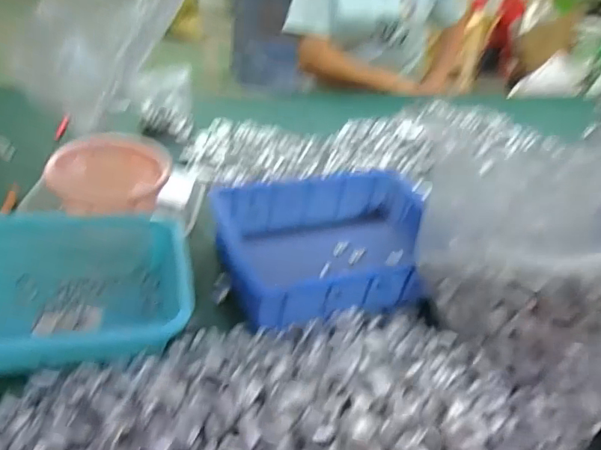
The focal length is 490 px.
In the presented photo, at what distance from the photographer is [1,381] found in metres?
0.46

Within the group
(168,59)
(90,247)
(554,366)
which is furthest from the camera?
(168,59)

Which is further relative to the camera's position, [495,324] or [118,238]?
[118,238]

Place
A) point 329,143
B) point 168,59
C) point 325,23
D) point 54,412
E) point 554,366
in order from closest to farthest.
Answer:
point 54,412 < point 554,366 < point 329,143 < point 325,23 < point 168,59

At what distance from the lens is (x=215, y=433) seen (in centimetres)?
37.3

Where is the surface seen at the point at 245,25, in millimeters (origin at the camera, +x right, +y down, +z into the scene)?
(-290, -1044, 2561)

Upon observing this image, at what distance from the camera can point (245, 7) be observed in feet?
8.29

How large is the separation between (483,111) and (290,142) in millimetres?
527

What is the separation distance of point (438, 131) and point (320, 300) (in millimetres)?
589

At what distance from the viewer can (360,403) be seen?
375 millimetres

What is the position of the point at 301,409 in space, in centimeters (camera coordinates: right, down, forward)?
(0.1, 13.6, 36.4)

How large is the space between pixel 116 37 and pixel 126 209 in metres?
0.45

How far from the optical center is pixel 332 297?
579 millimetres

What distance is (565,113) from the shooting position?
1.21m

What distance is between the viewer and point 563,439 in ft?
1.55

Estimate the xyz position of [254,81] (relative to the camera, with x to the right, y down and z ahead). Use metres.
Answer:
(-0.224, -0.701, 2.403)

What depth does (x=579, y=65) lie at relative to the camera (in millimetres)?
2517

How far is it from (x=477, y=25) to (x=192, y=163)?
6.592 feet

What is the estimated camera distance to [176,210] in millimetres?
734

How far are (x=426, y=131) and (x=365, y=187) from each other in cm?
33.8

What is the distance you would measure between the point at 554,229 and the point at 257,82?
1.84 meters

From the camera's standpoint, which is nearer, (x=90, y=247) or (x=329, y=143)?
(x=90, y=247)
